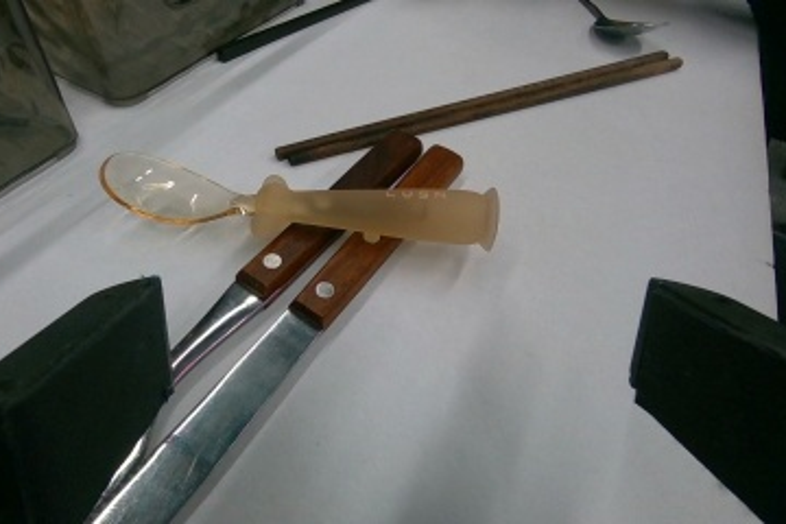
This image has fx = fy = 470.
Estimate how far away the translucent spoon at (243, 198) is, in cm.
15.0
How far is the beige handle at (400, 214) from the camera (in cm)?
15.2
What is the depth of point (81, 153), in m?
0.187
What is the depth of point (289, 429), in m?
0.127
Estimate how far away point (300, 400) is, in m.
0.132
